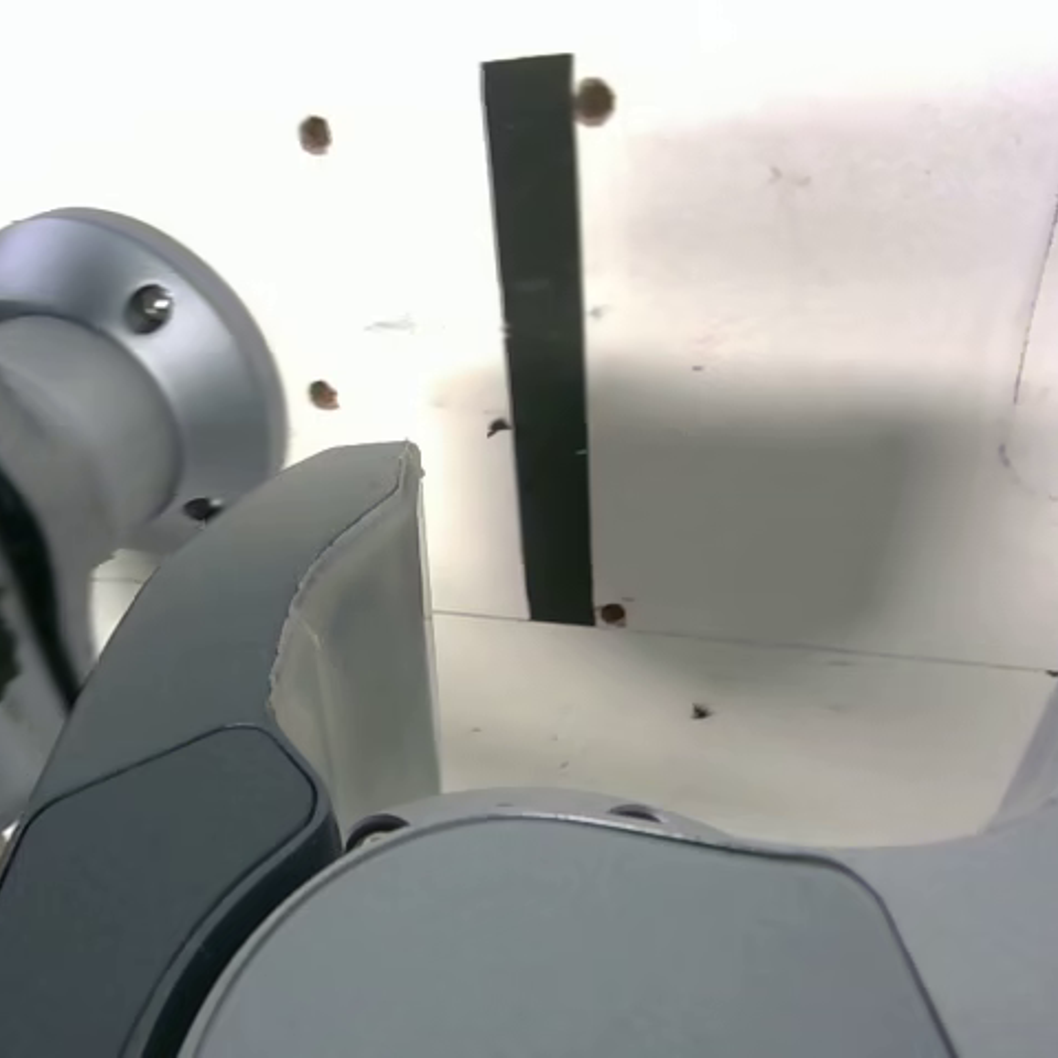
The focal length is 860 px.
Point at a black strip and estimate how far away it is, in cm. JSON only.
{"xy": [532, 144], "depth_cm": 18.8}
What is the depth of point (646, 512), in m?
0.228
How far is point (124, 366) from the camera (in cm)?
22.0
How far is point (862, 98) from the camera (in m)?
0.165
